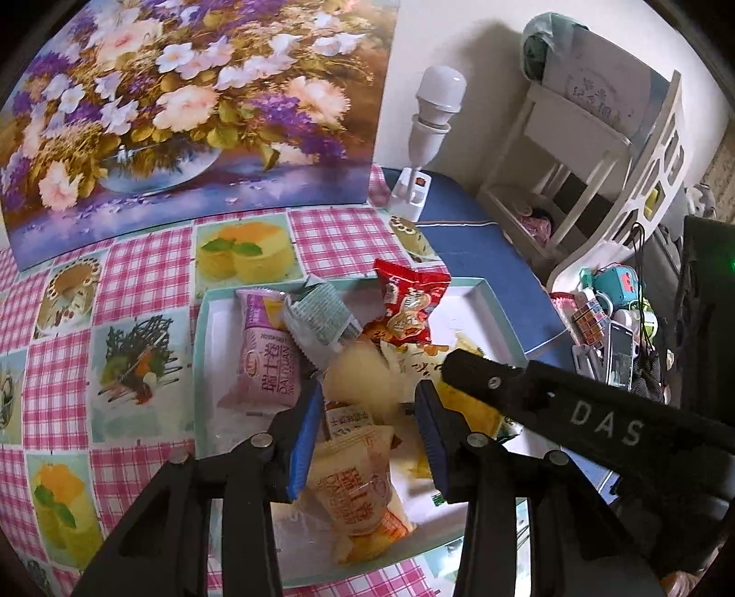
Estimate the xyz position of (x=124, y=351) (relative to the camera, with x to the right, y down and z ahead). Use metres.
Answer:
(-0.220, 0.033, 0.185)

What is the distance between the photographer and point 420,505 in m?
0.179

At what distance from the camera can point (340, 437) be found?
0.150 m

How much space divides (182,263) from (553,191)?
34.94 inches

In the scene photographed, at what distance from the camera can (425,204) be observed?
42.0 cm

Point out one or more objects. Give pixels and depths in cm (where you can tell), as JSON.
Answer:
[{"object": "teal tray", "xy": [199, 368], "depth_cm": 18.1}, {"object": "purple pack", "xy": [270, 363], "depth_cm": 18.2}, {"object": "red pack", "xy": [409, 308], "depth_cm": 22.1}, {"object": "jelly cup", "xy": [360, 377]}]

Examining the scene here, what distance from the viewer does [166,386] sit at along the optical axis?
184 millimetres

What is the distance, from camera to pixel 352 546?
0.128 meters

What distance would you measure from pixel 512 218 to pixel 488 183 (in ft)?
0.347

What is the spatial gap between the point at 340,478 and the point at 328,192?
329 millimetres

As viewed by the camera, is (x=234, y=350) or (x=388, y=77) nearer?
(x=234, y=350)

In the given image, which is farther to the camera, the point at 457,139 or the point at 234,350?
the point at 457,139

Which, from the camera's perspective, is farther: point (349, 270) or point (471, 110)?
point (471, 110)

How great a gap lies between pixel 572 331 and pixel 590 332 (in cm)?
3.2

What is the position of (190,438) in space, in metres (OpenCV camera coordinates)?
(-0.133, 0.094, 0.169)

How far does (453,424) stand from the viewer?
85 mm

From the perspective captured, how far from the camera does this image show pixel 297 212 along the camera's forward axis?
0.335 meters

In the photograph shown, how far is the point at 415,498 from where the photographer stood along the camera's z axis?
182 millimetres
